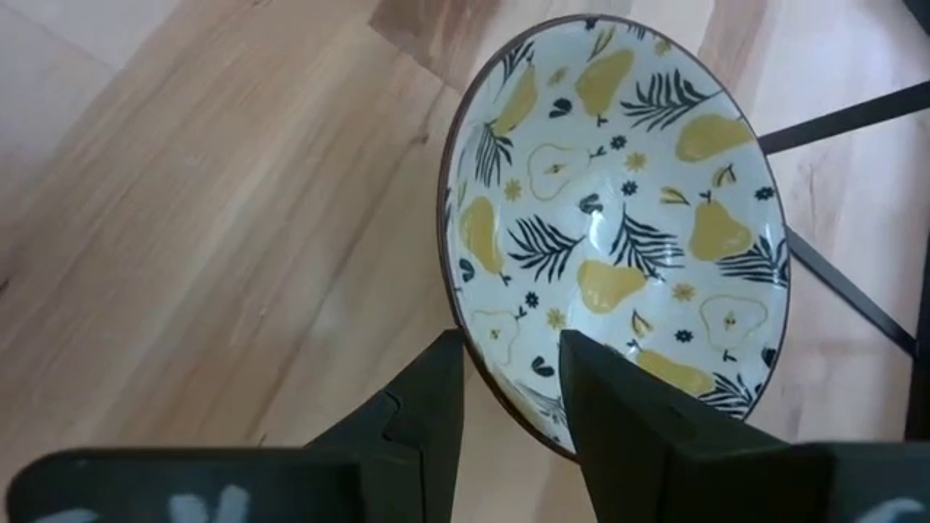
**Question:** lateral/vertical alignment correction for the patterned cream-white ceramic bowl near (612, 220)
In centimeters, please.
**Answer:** 3.9 cm to the right and 1.3 cm up

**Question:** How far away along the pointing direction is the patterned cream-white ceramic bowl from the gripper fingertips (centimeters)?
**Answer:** 6.2 cm

